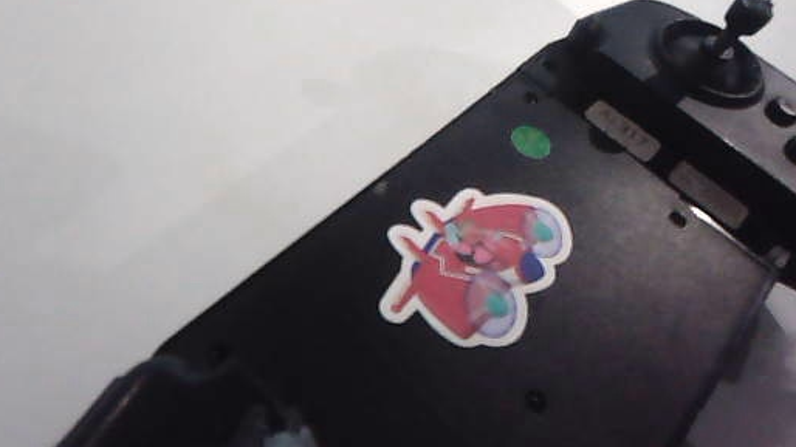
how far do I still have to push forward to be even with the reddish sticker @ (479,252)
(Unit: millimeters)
60
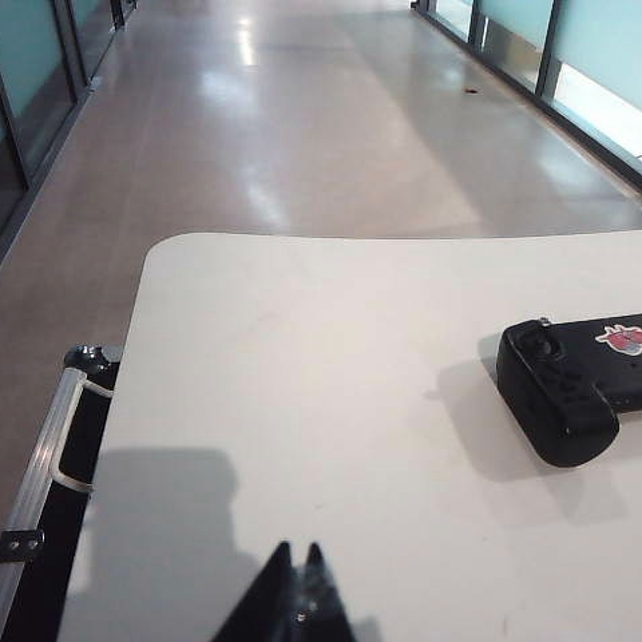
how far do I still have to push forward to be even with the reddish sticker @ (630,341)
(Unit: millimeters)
316
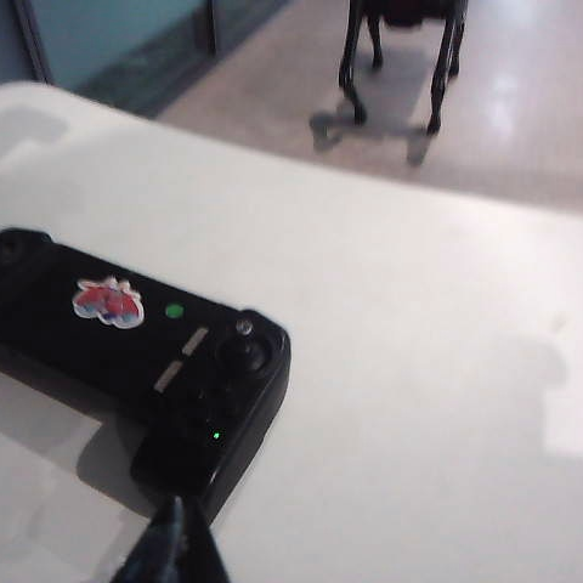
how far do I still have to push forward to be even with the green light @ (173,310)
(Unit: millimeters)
195
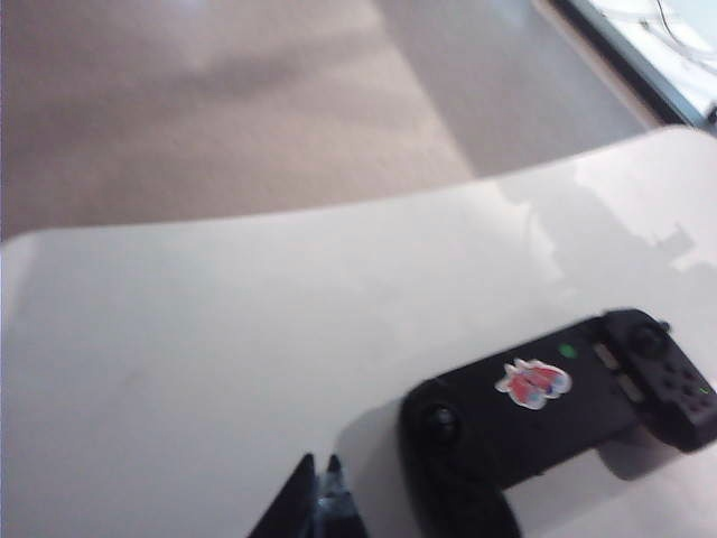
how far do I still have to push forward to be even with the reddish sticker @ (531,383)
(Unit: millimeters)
207
